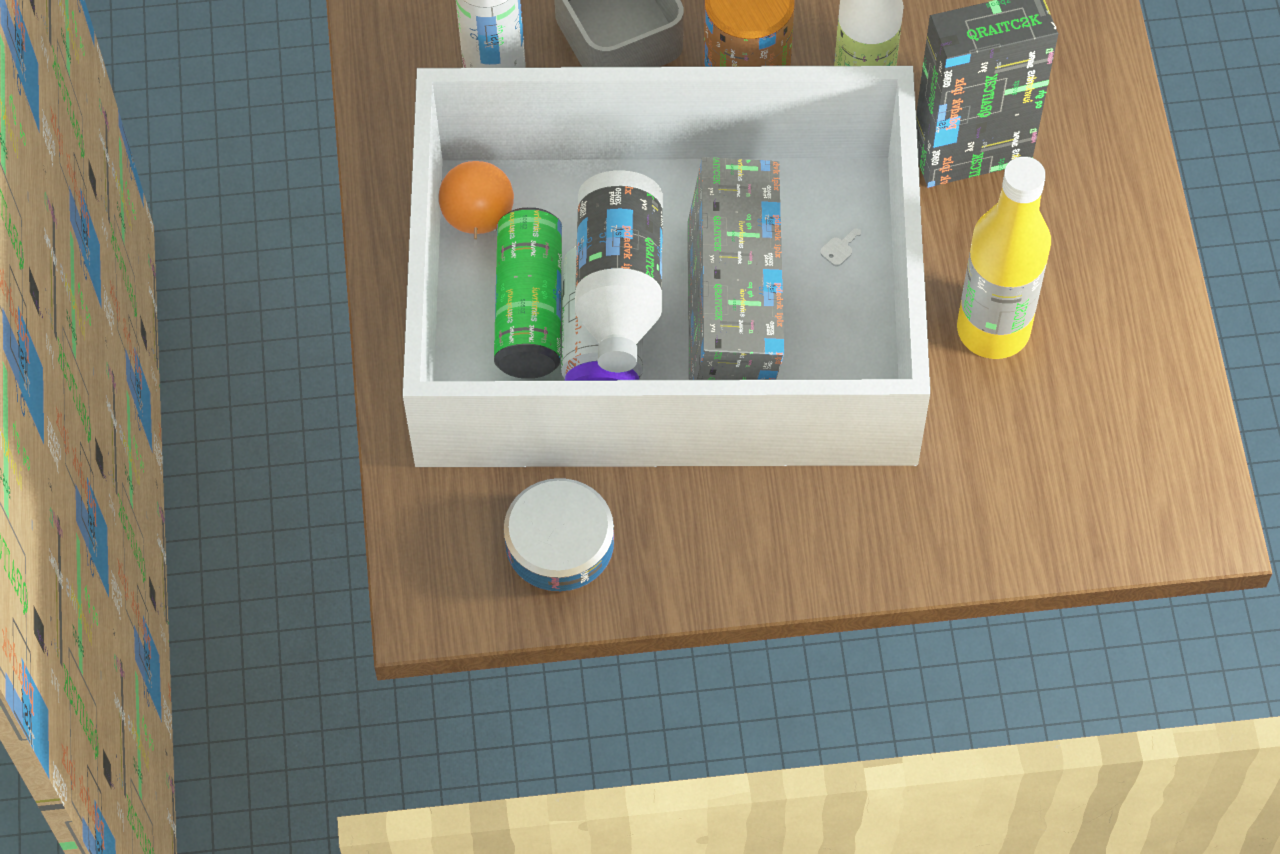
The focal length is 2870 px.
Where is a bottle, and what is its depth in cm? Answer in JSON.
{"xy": [619, 263], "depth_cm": 220.9}
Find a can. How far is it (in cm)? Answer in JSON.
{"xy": [748, 33], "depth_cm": 234.3}
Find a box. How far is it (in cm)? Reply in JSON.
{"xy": [735, 271], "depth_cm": 224.2}
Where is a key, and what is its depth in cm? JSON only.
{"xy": [839, 248], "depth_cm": 236.7}
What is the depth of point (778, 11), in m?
2.351
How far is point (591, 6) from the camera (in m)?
2.486
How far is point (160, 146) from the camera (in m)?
3.440
